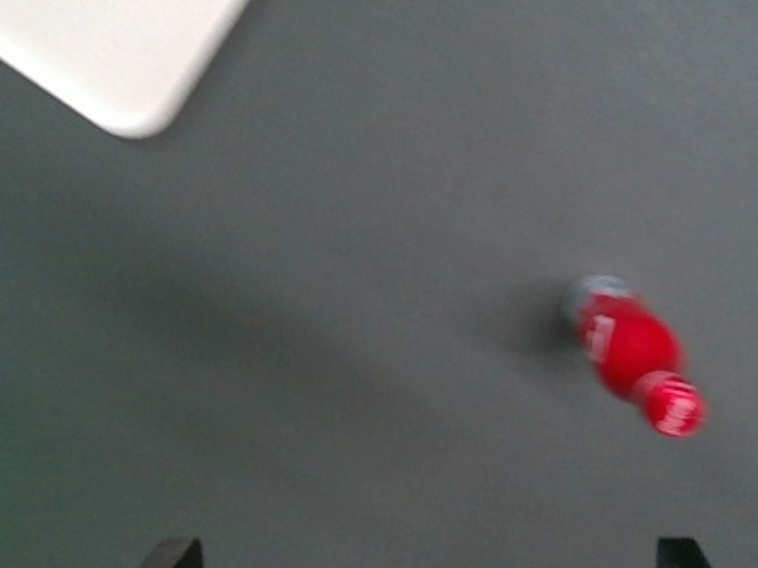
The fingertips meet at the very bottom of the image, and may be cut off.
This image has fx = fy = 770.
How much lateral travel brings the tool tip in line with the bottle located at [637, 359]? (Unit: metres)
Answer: Roughly 0.097 metres to the right for the bottle located at [637, 359].
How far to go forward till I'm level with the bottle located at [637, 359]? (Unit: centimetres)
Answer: That'd be 25.3 centimetres.
